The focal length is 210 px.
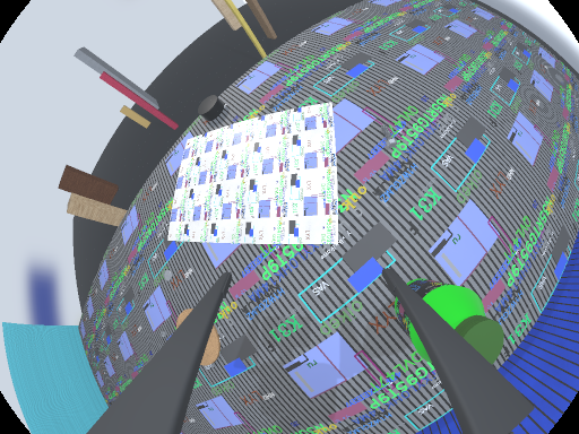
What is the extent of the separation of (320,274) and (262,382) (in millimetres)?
176

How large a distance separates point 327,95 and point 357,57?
0.116m

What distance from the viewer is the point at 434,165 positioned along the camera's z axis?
0.211 m

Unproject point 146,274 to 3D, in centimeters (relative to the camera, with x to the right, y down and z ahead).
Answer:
(-28.9, 11.6, 34.6)

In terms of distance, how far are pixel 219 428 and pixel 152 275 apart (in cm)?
32.1

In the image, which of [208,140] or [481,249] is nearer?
[481,249]

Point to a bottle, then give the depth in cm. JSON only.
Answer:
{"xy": [456, 313], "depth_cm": 8.2}

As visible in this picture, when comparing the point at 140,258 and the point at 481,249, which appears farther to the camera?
the point at 140,258

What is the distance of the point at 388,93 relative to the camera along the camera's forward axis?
0.826 feet

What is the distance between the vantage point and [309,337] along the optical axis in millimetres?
220

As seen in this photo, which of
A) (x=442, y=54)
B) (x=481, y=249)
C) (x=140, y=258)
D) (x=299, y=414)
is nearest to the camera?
(x=481, y=249)

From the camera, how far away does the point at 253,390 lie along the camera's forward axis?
0.733 ft

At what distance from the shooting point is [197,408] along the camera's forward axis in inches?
9.58

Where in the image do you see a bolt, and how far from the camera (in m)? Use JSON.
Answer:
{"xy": [390, 141], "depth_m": 0.225}

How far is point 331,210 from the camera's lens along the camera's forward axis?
0.246m

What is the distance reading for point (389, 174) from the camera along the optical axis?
23.0 cm

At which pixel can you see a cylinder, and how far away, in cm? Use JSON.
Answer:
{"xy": [210, 107], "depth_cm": 34.3}

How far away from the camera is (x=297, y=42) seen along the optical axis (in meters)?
0.349

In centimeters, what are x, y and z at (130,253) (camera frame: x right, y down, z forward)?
(-36.6, 8.5, 38.3)

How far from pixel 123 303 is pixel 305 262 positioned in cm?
46.3
